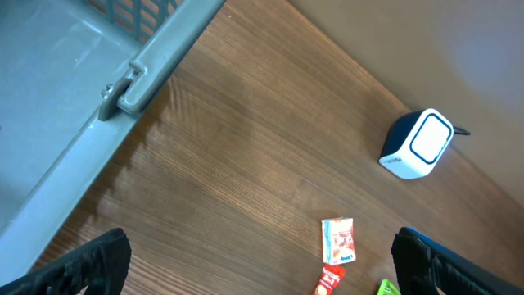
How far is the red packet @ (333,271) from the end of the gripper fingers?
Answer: 0.413 m
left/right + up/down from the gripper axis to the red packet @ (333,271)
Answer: 0.120 m right, 0.313 m down
